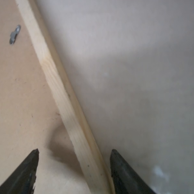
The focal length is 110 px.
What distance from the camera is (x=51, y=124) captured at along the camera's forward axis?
4.26 inches

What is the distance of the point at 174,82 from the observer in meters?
0.097

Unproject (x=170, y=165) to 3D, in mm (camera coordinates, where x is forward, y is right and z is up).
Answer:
(97, 54, -48)

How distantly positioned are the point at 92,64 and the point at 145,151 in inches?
3.24

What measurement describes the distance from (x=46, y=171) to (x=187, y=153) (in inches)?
4.93

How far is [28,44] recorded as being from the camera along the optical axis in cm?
11.1

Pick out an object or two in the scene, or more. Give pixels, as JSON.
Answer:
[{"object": "wooden strip", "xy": [54, 75]}]

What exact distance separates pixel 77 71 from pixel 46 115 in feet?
0.176

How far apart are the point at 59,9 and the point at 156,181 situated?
0.564 ft

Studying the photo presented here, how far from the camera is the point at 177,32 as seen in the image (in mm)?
98

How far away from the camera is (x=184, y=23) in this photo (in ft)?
0.319

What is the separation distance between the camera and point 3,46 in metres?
0.119

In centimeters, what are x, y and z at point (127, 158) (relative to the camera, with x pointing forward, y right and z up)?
(10.1, 2.5, -4.9)

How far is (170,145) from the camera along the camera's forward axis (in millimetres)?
97

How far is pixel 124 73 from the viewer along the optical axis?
0.336 feet
